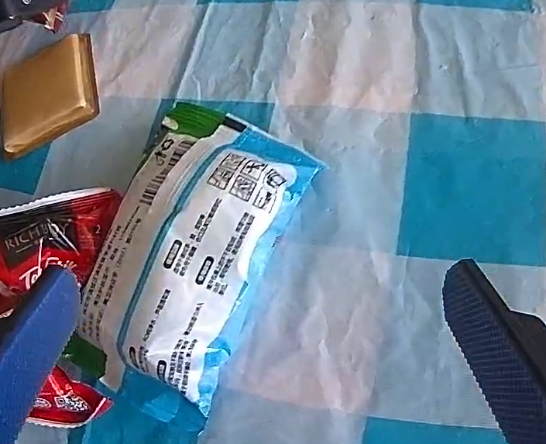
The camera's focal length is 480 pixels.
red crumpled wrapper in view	Yes.
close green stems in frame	No.
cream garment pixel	Not visible.
